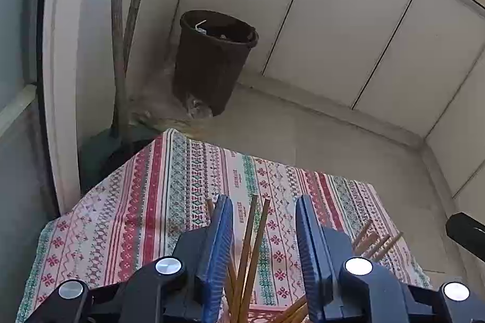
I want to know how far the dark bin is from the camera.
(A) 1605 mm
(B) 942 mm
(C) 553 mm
(B)
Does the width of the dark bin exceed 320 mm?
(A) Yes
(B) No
(B)
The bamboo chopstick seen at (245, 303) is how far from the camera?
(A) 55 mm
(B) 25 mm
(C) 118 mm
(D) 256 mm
(D)
